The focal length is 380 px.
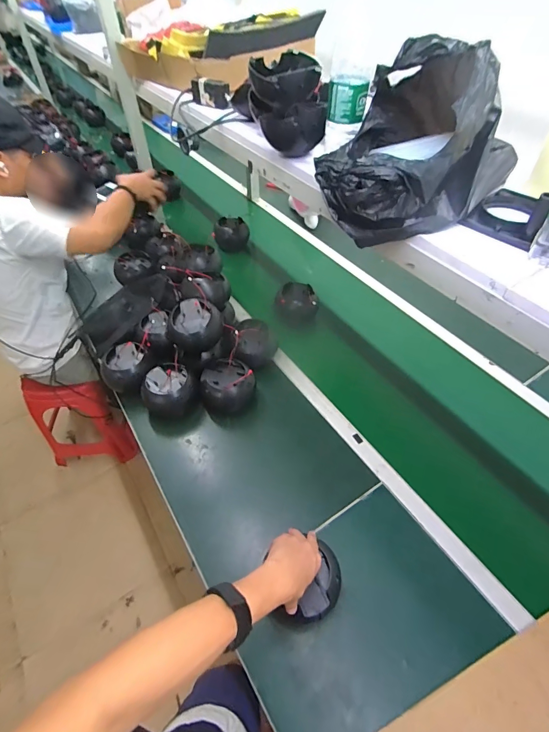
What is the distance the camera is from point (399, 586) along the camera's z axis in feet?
2.191

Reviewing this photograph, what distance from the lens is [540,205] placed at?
45.7 cm

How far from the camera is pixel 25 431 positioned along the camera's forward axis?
1730 mm

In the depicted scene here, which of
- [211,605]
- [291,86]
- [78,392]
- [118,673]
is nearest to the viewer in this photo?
[118,673]

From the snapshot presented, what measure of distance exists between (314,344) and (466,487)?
0.587 meters

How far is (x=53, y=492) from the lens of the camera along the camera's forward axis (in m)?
1.554

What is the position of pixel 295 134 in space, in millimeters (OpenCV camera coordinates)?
(37, -400, 651)

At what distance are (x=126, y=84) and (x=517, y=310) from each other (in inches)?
50.47

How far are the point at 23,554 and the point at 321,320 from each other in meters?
1.401

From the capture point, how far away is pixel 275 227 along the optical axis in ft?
5.417

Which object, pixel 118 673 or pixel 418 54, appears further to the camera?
pixel 418 54

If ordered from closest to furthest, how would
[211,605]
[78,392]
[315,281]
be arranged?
[211,605]
[78,392]
[315,281]

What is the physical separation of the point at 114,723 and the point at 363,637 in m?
0.461

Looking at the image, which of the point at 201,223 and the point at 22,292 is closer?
the point at 22,292

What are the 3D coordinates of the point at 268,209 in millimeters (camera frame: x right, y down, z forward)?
(-26, -671, 1620)

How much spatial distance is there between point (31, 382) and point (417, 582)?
4.508 feet

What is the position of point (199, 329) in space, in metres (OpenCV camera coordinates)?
(-0.176, -0.086, 0.888)

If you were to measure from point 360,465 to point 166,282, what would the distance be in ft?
2.331

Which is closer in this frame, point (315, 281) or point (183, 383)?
point (183, 383)

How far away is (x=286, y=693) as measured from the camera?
577 mm

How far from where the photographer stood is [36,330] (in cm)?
116.3

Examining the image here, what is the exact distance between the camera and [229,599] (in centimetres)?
41.2

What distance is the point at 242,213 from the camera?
1.670 metres
